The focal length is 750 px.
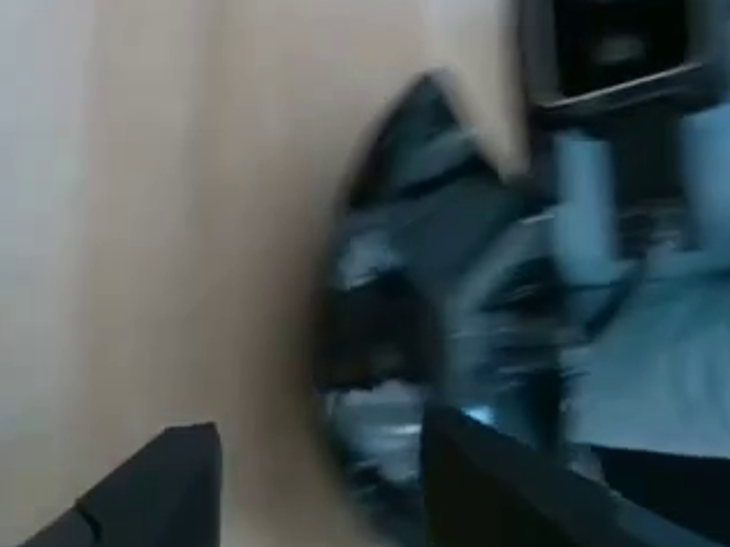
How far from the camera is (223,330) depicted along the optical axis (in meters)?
0.14

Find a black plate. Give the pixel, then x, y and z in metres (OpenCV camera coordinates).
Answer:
(411, 318), at (0.008, 0.008, 0.138)

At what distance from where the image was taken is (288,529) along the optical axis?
0.463 feet

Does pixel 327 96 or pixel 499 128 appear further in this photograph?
pixel 499 128

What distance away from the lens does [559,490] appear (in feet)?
0.26

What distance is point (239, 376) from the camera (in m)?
0.14

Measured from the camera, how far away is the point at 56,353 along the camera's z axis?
0.11 metres

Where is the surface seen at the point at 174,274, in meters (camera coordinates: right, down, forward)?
(-0.034, 0.000, 0.130)

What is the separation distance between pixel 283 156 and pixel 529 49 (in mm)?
98

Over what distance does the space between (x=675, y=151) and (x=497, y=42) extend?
59 mm

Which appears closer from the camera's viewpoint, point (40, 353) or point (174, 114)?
point (40, 353)

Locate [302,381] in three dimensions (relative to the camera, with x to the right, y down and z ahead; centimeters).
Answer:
(-1.3, 2.2, 15.0)

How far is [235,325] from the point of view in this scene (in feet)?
0.46

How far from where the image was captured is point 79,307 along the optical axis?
0.379 feet

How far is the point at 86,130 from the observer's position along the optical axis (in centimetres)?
12.1

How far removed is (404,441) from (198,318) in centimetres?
4.3

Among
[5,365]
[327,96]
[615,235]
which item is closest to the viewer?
[5,365]

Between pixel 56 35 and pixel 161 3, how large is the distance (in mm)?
24
